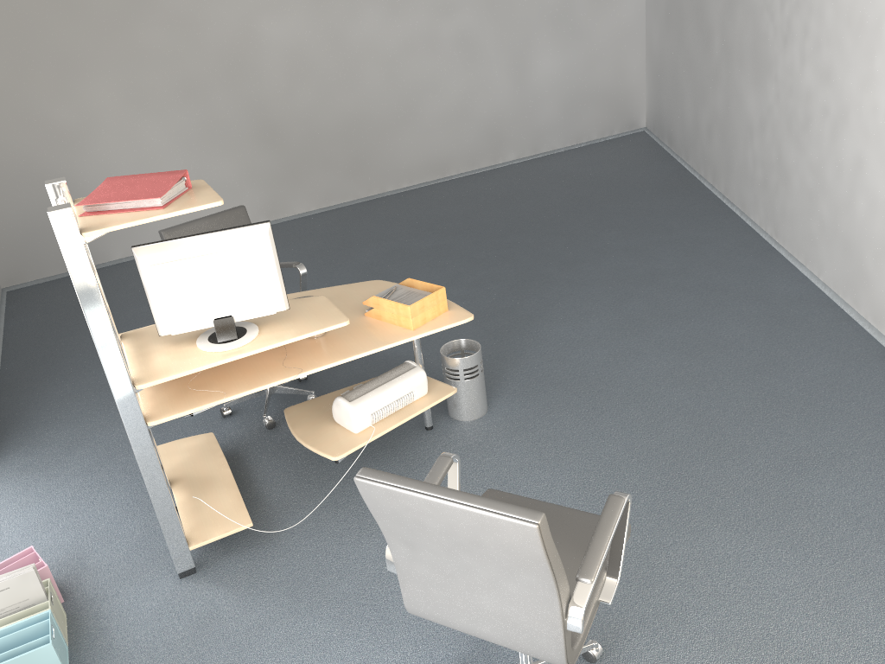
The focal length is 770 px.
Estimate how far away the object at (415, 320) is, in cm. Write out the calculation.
Edge pixels: (365, 314), (447, 310)
Actual size ≈ 37.0 cm
Apparent size = √((447 − 365)² + (314 − 310)²) = 82 px
Distance = focal length × actual size / apparent size = 770 × 37.0 / 82 = 347.4 cm
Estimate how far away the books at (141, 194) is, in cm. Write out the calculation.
Edge pixels: (83, 198), (191, 187)
Actual size ≈ 39.4 cm
Apparent size = √((191 − 83)² + (198 − 187)²) = 109 px
Distance = focal length × actual size / apparent size = 770 × 39.4 / 109 = 278.3 cm
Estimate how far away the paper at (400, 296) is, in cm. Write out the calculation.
Edge pixels: (377, 296), (430, 291)
Actual size ≈ 23.7 cm
Apparent size = √((430 − 377)² + (296 − 291)²) = 53 px
Distance = focal length × actual size / apparent size = 770 × 23.7 / 53 = 344.3 cm
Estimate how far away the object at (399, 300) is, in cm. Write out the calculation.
Edge pixels: (363, 304), (444, 289)
Actual size ≈ 36.6 cm
Apparent size = √((444 − 363)² + (304 − 289)²) = 82 px
Distance = focal length × actual size / apparent size = 770 × 36.6 / 82 = 343.7 cm
